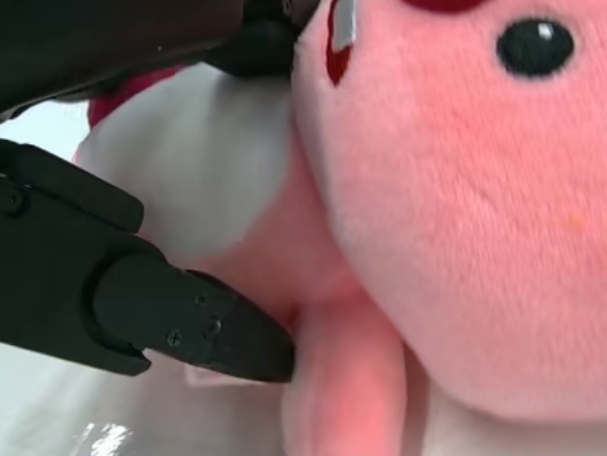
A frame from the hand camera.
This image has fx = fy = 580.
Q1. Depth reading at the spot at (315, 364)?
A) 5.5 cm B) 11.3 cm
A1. B)

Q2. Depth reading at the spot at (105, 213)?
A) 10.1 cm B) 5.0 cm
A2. A)

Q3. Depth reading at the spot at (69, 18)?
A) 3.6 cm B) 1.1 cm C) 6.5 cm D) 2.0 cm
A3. C)

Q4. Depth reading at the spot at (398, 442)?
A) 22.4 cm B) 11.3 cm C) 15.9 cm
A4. B)

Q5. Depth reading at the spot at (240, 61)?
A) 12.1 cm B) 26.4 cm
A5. A)

